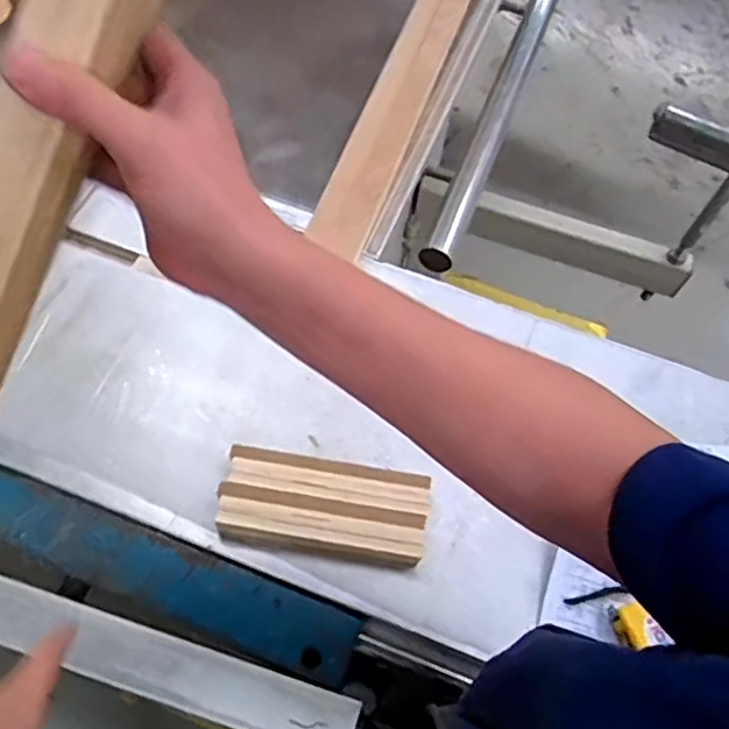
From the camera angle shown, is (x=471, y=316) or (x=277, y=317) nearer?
(x=277, y=317)

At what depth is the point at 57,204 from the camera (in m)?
0.316

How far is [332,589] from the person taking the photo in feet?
2.027

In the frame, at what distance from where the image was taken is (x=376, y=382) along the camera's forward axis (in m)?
0.348

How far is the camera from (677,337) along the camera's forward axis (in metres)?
1.652

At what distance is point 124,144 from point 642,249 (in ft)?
3.276

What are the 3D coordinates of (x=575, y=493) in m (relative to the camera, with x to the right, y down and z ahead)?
(0.107, 0.065, 0.351)

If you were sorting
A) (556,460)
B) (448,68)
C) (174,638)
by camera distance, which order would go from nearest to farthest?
(556,460) < (174,638) < (448,68)

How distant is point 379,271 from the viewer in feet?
2.582

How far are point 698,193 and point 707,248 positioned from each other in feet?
0.488

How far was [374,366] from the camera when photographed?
341 mm

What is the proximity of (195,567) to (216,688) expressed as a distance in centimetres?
10.4

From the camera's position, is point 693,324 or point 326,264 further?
point 693,324

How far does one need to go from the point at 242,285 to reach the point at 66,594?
1.400 feet

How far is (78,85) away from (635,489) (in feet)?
1.022

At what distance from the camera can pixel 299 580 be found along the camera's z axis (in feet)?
2.039

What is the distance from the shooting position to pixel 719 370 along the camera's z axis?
64.58 inches

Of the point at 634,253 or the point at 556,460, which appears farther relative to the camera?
the point at 634,253

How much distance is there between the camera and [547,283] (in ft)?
5.521

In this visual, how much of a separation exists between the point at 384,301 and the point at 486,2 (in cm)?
85.4

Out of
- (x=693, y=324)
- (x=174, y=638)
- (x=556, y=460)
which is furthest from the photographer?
(x=693, y=324)

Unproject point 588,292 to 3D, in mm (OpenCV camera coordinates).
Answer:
(537, -171, 1661)

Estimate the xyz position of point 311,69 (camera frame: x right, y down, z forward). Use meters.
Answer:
(-0.077, -0.431, 1.012)
